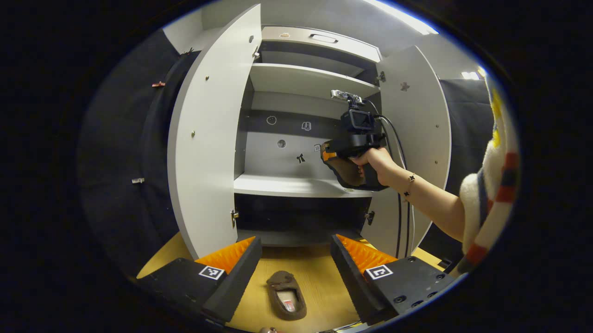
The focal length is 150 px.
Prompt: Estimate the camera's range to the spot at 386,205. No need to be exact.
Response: 38 cm

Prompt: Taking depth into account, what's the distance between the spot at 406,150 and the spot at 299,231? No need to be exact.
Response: 46 cm

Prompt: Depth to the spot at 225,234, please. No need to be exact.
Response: 30 cm

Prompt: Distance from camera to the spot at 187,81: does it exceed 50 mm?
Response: Yes

